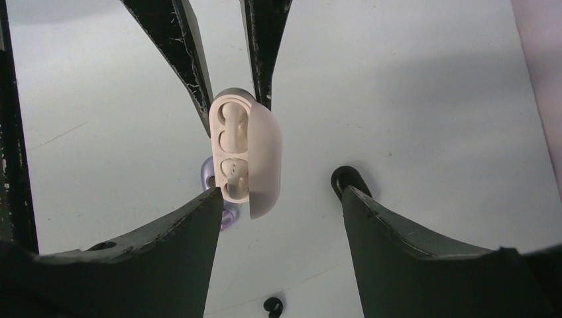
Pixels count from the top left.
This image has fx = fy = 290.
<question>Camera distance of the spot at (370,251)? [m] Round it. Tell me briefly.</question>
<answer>Depth: 0.10m.</answer>
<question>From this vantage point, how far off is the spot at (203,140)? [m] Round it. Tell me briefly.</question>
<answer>It's about 0.37m away.</answer>
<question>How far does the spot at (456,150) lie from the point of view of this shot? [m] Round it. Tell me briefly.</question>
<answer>Somewhere near 0.41m.</answer>
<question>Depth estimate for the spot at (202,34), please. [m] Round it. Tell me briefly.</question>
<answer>It's 0.38m away.</answer>
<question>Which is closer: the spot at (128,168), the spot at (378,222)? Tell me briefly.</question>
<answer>The spot at (378,222) sits closer.</answer>
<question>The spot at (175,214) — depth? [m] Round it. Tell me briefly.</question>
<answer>The depth is 0.10m.</answer>
